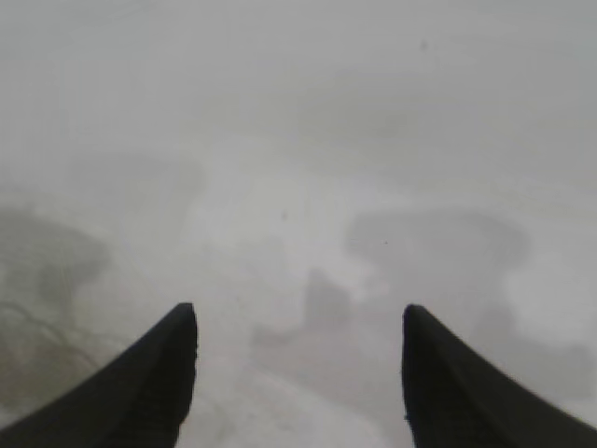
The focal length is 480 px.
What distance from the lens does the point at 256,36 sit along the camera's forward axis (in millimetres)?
327

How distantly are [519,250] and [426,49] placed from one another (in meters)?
0.13

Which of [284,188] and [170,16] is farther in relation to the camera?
[170,16]

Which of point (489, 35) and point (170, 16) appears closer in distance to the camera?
point (489, 35)

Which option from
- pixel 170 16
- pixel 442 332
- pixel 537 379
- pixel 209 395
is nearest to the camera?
pixel 442 332

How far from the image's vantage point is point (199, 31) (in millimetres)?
340

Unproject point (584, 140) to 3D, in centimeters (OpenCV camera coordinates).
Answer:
(15.1, -3.9, 25.8)

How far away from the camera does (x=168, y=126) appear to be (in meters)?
0.33

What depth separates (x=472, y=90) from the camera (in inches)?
11.03

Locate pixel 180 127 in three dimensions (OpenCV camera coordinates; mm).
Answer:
(-83, -59, 327)

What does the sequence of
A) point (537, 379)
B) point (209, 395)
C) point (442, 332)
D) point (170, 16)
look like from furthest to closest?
point (170, 16) > point (209, 395) > point (537, 379) > point (442, 332)

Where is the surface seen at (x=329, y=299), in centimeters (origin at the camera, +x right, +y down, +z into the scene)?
(1.6, 4.9, 27.6)

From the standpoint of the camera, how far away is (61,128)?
1.164ft

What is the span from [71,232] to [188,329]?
259 millimetres

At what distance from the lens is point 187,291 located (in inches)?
11.81

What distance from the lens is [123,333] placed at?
1.003 ft

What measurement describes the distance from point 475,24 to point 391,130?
0.08 meters

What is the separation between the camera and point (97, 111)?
13.73 inches

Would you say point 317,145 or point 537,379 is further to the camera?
point 317,145

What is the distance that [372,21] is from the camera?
12.17 inches

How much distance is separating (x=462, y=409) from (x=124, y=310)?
267 millimetres

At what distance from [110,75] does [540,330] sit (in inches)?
12.77

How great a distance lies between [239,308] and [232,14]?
203mm
